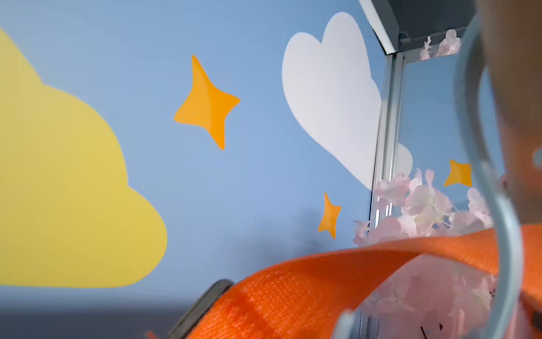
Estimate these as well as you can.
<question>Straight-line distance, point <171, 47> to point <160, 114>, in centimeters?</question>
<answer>4.9cm</answer>
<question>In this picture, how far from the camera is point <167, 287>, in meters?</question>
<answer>0.265m</answer>
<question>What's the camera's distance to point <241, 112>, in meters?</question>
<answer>0.344m</answer>
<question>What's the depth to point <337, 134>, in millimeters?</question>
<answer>508mm</answer>
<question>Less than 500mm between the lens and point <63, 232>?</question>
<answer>yes</answer>
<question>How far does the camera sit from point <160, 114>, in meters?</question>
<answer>0.272m</answer>
